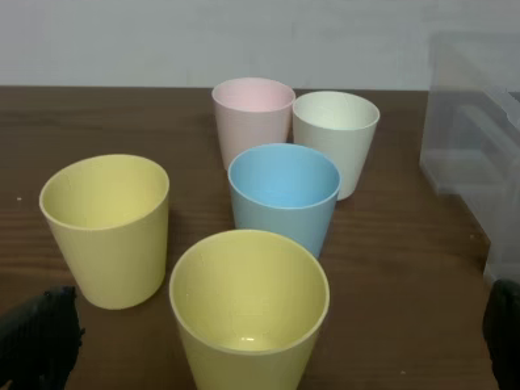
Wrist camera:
the yellow cup near [105, 195] sideways distance from gripper:
Left: 12 cm
gripper tip distance to the blue cup near [284, 175]:
23 cm
the yellow cup near [105, 195] range from camera:
29 cm
